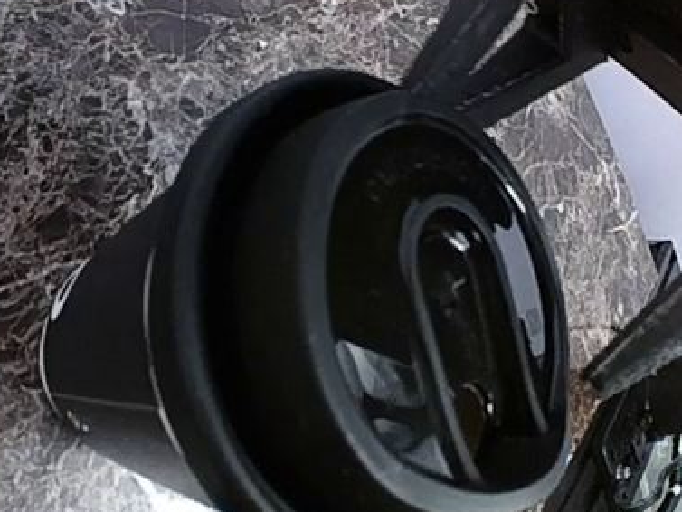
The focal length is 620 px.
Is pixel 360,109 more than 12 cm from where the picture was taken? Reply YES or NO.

NO

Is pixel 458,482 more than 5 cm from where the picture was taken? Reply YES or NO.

YES

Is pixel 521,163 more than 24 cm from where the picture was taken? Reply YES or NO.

YES

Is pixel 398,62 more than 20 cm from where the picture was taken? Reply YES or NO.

YES

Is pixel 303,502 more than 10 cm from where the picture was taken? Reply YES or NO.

NO

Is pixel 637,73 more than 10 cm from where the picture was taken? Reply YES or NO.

YES

